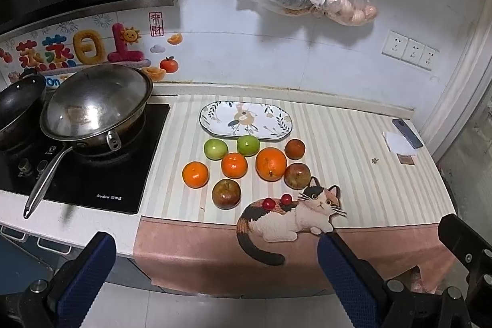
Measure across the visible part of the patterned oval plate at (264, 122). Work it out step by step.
True size ≈ 28.2 cm
Edge pixels: (199, 117), (292, 123)
Apparent size = sqrt((292 - 199)^2 + (123 - 117)^2) = 93 px
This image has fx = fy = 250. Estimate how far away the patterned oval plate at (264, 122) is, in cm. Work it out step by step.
Distance = focal length * true size / apparent size = 250 * 28.2 / 93 = 75.8 cm
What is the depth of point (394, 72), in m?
0.674
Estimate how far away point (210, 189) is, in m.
0.593
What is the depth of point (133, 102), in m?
0.564
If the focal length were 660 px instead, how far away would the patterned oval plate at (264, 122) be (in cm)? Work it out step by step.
Distance = focal length * true size / apparent size = 660 * 28.2 / 93 = 200.1 cm
